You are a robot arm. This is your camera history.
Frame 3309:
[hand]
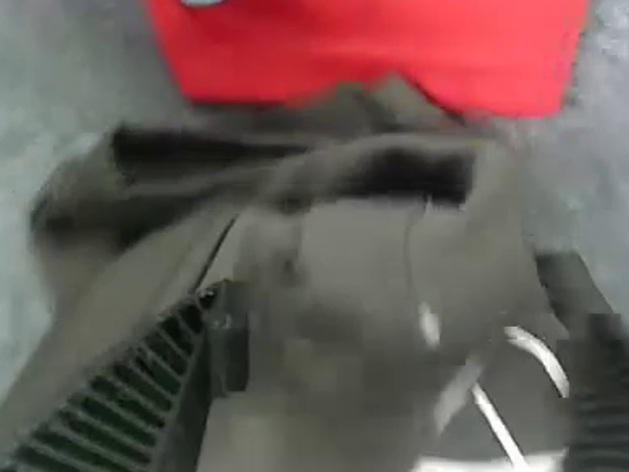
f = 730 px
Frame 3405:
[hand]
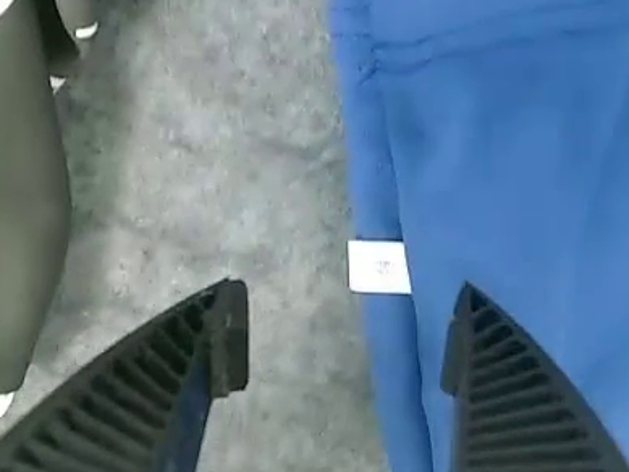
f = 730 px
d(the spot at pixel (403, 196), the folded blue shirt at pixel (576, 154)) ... 4.8 cm
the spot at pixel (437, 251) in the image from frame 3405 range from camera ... 19.7 cm
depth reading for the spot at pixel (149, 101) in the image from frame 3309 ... 20.0 cm
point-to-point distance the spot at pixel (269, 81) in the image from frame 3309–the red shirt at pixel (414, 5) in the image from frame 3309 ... 4.3 cm
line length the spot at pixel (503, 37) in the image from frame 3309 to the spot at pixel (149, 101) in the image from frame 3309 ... 9.7 cm
